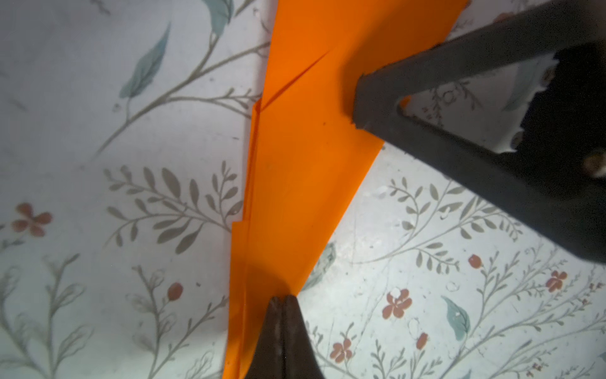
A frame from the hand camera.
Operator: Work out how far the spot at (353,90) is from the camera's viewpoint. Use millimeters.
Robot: about 87 mm
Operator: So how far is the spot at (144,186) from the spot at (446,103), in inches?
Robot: about 5.2 in
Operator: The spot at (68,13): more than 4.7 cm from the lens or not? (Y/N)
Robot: Y
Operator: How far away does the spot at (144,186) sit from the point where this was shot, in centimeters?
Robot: about 8.1 cm
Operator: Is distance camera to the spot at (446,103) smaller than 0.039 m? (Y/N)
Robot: N
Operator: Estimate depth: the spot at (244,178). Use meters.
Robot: about 0.087 m
